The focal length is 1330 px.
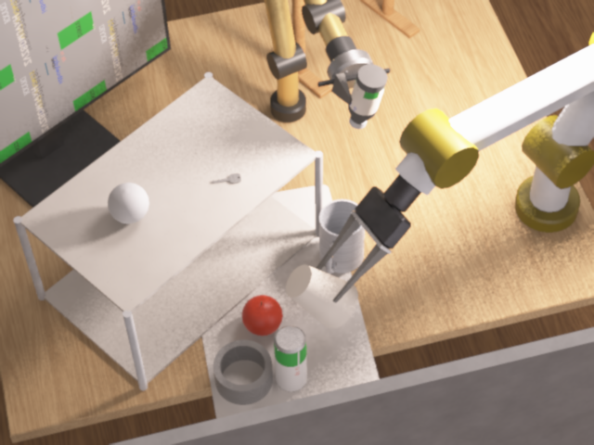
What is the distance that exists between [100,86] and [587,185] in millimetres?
1472

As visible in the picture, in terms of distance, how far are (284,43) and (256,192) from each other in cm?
38.3

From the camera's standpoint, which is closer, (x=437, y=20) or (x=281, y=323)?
(x=281, y=323)

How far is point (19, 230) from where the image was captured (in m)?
2.19

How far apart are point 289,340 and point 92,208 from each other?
393 millimetres

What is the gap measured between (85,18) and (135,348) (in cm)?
62.9

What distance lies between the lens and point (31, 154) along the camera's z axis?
2556 millimetres

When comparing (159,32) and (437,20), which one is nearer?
(159,32)

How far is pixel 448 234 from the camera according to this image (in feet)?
8.00

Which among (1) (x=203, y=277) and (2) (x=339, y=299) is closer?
(2) (x=339, y=299)

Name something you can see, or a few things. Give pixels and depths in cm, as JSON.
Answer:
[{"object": "bottle", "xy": [367, 95], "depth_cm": 217.0}, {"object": "ball", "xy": [128, 203], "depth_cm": 212.4}]

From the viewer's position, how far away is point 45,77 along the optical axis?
2397mm

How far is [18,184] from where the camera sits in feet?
8.25

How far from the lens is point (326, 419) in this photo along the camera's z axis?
1.69 meters

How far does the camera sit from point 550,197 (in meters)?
2.39

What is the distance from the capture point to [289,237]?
7.971 feet

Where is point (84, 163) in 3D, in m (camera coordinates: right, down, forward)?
(-0.406, -0.113, 2.540)

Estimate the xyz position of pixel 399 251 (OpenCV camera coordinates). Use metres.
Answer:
(0.187, 0.053, 2.418)
